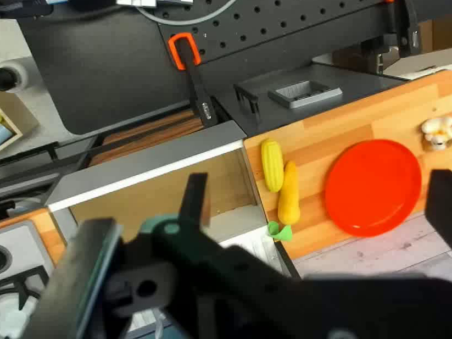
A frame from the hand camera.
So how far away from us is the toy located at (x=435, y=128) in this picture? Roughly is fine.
About 70 cm from the camera.
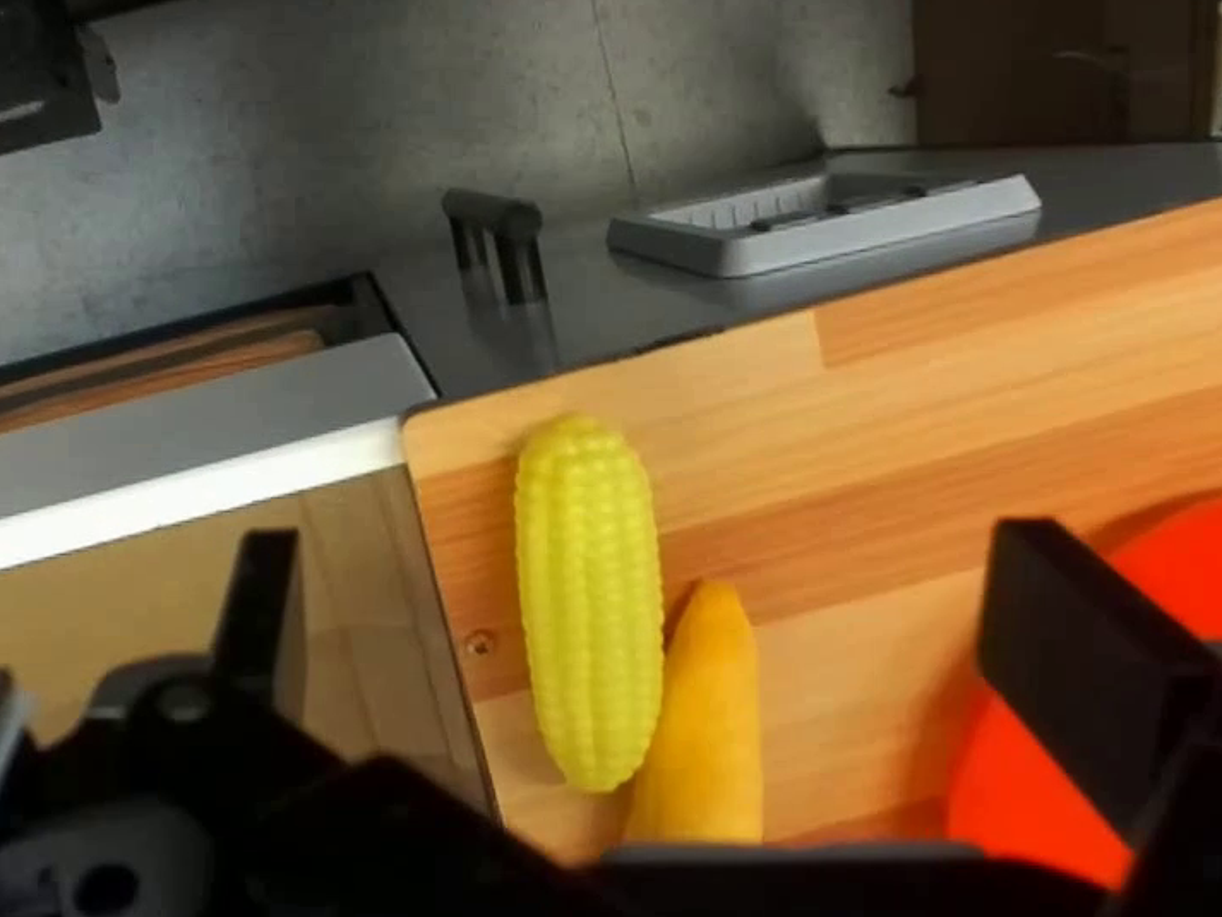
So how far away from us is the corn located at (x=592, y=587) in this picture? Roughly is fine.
About 29 cm from the camera.
